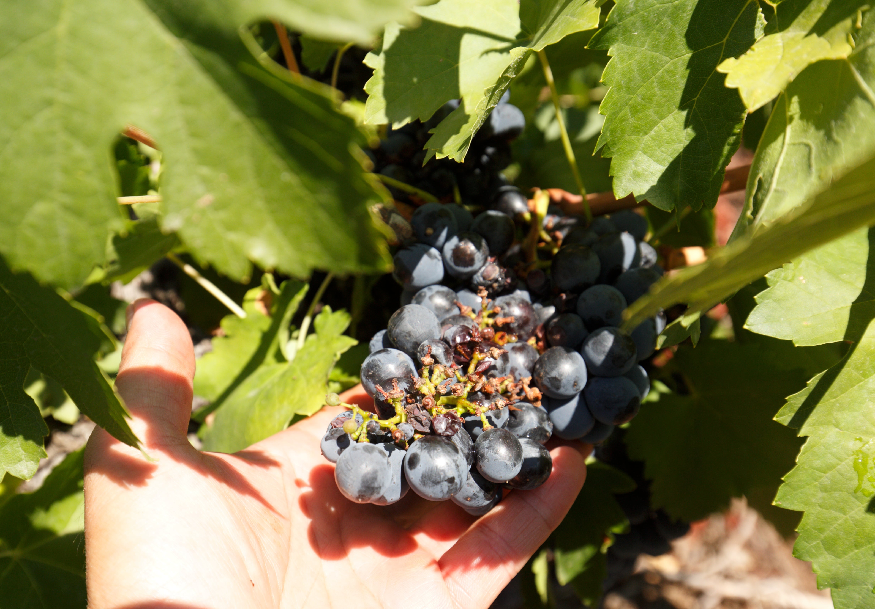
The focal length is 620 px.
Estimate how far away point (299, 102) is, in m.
0.109
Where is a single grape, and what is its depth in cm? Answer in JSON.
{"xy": [435, 468], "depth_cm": 16.2}
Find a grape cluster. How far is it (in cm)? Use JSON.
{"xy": [493, 334], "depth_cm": 18.5}
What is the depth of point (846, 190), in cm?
10.4
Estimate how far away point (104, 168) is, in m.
0.115
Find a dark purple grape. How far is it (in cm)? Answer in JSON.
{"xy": [385, 368], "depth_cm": 17.4}
